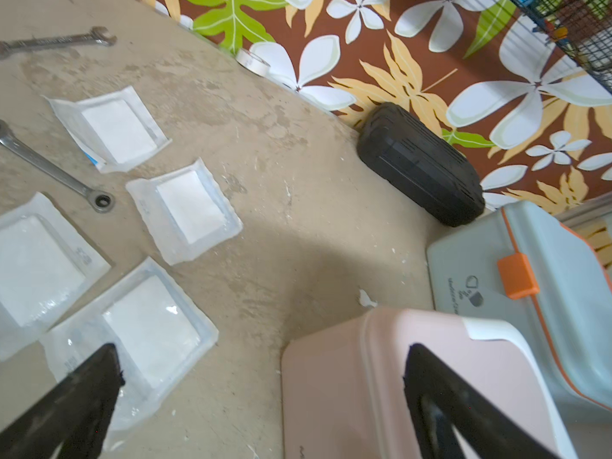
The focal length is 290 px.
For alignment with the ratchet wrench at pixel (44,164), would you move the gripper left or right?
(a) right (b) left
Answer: (b) left
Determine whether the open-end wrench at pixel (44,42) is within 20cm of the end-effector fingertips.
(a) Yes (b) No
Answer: (b) No
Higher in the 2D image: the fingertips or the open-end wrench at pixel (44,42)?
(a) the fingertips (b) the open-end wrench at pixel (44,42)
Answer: (b) the open-end wrench at pixel (44,42)
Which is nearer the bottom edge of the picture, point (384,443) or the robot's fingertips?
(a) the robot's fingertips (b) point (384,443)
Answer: (b) point (384,443)
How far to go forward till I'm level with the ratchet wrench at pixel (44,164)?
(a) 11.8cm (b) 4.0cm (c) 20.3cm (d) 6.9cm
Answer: (c) 20.3cm
